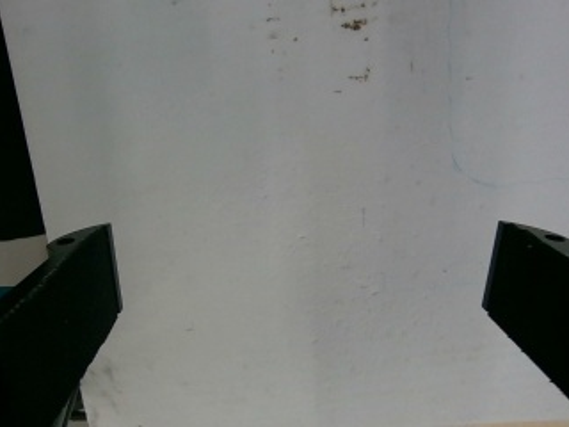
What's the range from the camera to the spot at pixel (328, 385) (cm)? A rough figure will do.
31 cm

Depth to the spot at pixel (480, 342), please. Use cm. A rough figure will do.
31 cm

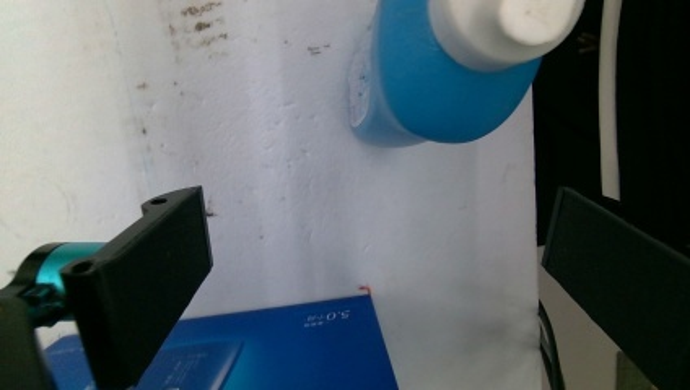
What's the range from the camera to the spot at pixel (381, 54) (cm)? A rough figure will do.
11 cm

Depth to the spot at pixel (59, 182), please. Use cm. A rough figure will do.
26 cm

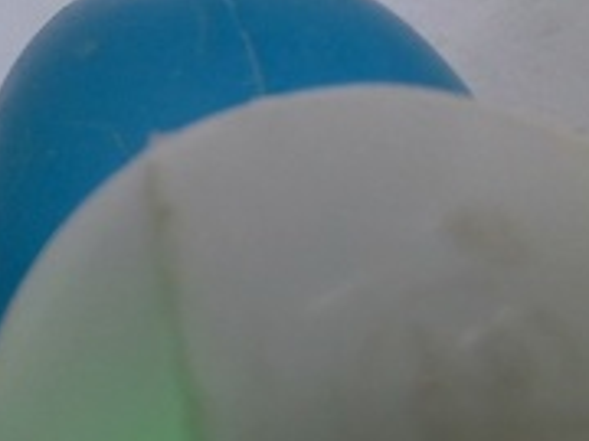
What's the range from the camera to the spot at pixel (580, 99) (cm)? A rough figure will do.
27 cm

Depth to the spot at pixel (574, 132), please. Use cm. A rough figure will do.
27 cm

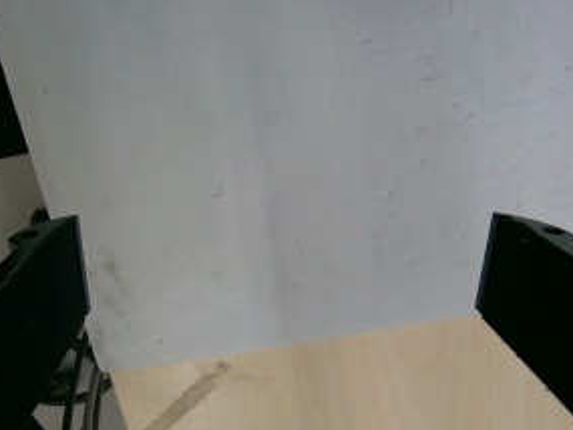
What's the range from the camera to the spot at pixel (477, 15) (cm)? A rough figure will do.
23 cm

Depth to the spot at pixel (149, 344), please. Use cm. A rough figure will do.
27 cm

